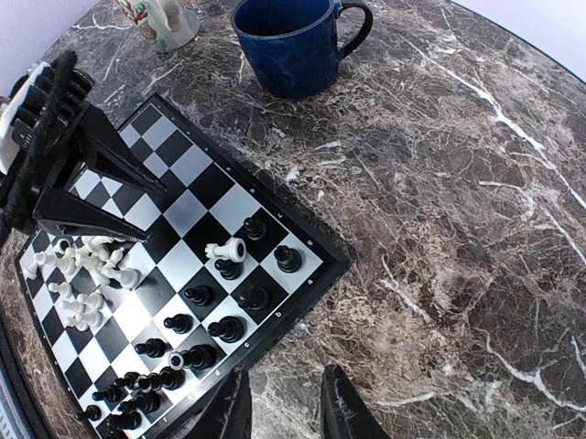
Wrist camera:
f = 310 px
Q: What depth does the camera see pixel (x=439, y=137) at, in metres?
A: 0.246 m.
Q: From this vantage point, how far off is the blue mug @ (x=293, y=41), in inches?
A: 8.4 in.
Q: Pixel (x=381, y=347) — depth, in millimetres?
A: 204 mm.
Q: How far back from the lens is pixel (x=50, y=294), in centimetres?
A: 26.1 cm.
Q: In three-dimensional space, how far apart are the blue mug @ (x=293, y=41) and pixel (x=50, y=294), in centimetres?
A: 33.5 cm.
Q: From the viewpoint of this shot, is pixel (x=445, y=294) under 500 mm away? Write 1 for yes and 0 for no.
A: 1
